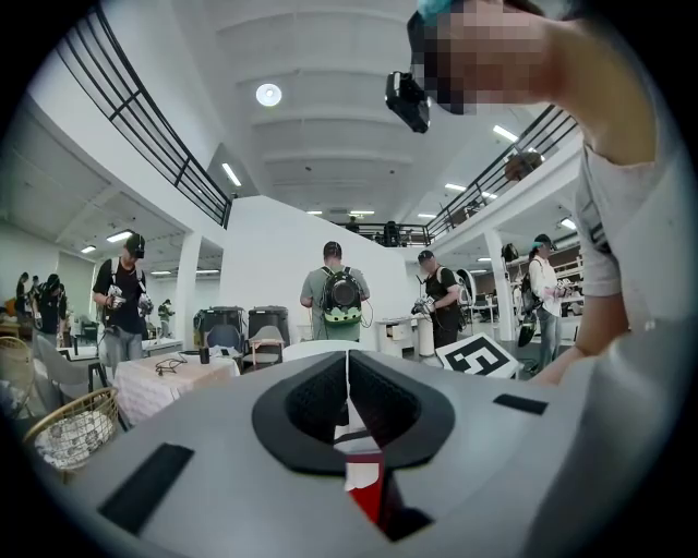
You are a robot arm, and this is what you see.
Query: Please report the distance between the lens and the point at x=308, y=312. (Unit: cm)
Result: roughly 272 centimeters
Query: Could you estimate how much farther the point at x=468, y=204 is from the camera than the point at x=383, y=360 in cm?
Result: roughly 341 centimeters
Query: Could you check if the point at x=413, y=261 is closer to the camera than 1000 centimeters?
Result: yes
Query: what is distance of the point at x=287, y=310 to the camera
(Unit: cm)
Result: roughly 252 centimeters
